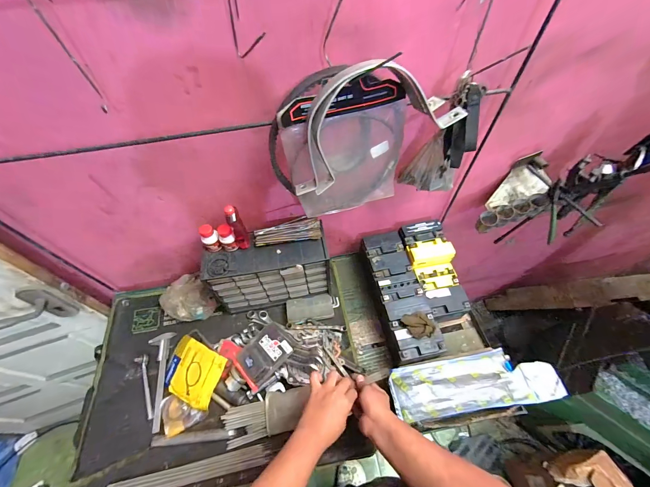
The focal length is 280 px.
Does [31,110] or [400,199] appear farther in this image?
[400,199]

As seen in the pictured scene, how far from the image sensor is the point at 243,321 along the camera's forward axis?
0.780m

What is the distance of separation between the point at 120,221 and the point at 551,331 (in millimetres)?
1563

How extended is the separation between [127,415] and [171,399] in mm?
105

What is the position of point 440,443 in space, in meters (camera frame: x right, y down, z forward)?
(0.503, 0.867, 1.215)

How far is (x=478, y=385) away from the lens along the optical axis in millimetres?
628

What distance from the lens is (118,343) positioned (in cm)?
74.9

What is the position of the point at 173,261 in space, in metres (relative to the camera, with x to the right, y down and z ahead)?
(-0.424, 0.052, 0.783)

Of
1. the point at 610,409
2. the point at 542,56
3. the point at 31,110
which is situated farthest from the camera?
the point at 610,409

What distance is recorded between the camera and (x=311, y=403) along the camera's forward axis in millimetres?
522

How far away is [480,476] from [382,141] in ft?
1.764

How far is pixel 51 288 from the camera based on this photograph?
65.7 centimetres

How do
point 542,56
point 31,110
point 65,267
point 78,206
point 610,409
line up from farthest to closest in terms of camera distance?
1. point 610,409
2. point 65,267
3. point 78,206
4. point 542,56
5. point 31,110

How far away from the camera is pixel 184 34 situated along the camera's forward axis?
0.399m

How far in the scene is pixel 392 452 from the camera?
0.459 meters

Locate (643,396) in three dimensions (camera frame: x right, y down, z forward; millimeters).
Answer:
(918, 442, 806)

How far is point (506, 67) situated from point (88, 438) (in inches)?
45.97

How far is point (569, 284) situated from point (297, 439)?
3.926ft

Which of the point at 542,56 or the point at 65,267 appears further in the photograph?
the point at 65,267

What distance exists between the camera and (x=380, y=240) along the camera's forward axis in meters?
0.819

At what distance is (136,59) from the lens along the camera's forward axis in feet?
1.333

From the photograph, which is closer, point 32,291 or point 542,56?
point 542,56

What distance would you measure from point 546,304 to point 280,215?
1218 mm
